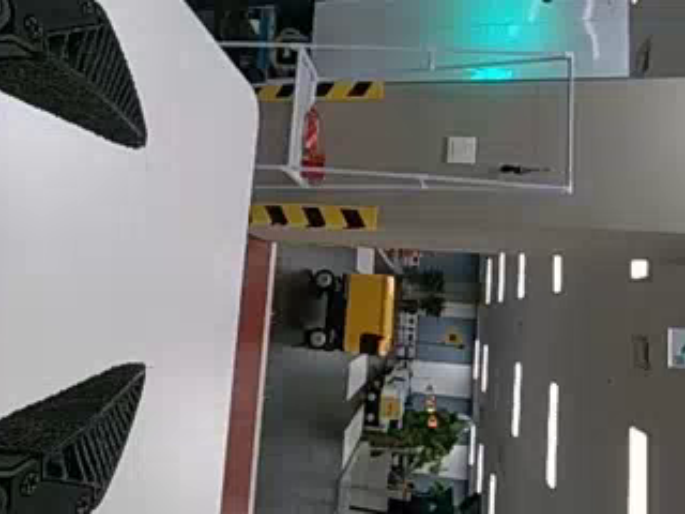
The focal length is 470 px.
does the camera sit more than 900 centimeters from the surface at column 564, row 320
No.

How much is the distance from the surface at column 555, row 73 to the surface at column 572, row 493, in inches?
190.3 inches.

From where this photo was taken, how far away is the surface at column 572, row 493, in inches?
202.9 inches.

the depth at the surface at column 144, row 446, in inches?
16.9 inches.

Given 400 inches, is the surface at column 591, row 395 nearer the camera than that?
Yes.

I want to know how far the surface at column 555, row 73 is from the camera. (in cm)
212.8 centimeters.

